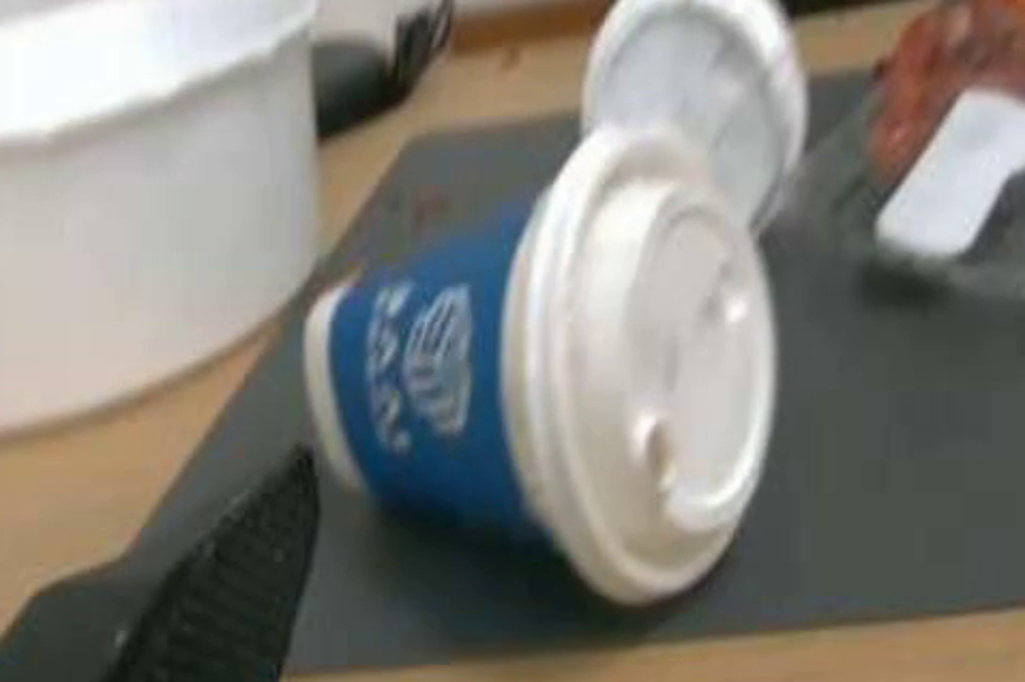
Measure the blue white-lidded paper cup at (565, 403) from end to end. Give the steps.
Actual size ≈ 11.6 cm
Opposite edges: (395, 507), (766, 283)
Apparent size = sqrt((766 - 395)^2 + (507 - 283)^2) = 433 px
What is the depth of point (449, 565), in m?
0.30
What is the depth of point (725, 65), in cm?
40.1
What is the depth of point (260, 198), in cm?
43.7
